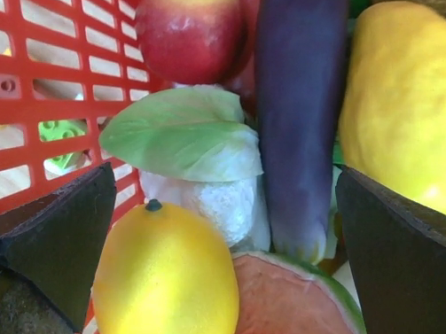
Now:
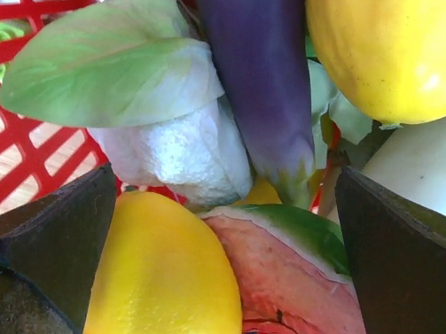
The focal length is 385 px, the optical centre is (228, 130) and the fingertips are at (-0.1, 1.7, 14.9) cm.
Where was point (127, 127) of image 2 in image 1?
[187, 181]
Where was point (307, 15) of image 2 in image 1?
[337, 131]
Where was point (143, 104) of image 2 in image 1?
[203, 166]
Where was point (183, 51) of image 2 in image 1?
[240, 133]
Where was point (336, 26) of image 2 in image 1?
[362, 139]
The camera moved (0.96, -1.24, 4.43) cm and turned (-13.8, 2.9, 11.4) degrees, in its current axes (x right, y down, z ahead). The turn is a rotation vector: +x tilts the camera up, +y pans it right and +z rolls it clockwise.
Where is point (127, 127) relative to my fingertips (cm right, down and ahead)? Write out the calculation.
Match in image 1: (187, 181)
Lens distortion: small
Without the rotation = (187, 181) rotated by (13.8, -2.9, -11.4) degrees = (169, 98)
Shift in x = 169 - 127 = 42 px
Pixels from centre = 169 - 228 = -59 px
Depth = (focal length × move right - pixels from centre × move ahead) / shift = (385 × 0.96 - (-59) × 4.43) / 42 = (369.6 - (-261.37)) / 42 = 630.97 / 42 = 15.0 cm
Right of the camera = (x - centre x) × depth / focal length = (127 - 228) × 15.0 / 385 = -3.9 cm
Down from the camera = (y - centre y) × depth / focal length = (127 - 130) × 15.0 / 385 = -0.1 cm
Offset = (right, down, depth) - fingertips = (-3.9, -0.1, 15.0) - (-0.1, 1.7, 14.9) = (-3.8, -1.8, 0.1) cm
Between the fingers? maybe
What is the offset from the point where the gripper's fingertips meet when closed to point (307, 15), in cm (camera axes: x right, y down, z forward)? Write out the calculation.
Match in image 1: (337, 131)
Lens distortion: small
Without the rotation = (337, 131) rotated by (13.8, -2.9, -11.4) degrees = (308, 17)
Shift in y = 17 - 15 = 2 px, too small to triangulate
Depth ≈ 15.1 cm
Right of the camera = (x - centre x) × depth / focal length = (307 - 228) × 15.1 / 385 = 3.1 cm
Down from the camera = (y - centre y) × depth / focal length = (15 - 130) × 15.1 / 385 = -4.5 cm
Offset = (right, down, depth) - fingertips = (3.1, -4.5, 15.1) - (-0.1, 1.7, 14.9) = (3.2, -6.2, 0.2) cm
Between the fingers? no
